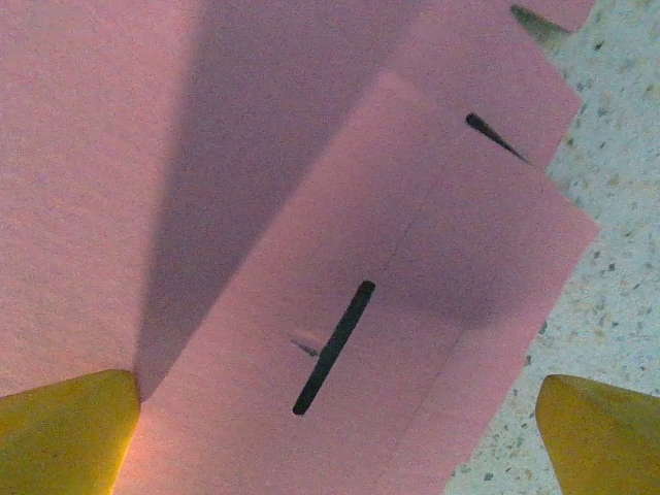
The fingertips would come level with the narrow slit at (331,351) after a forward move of 1.5 cm.
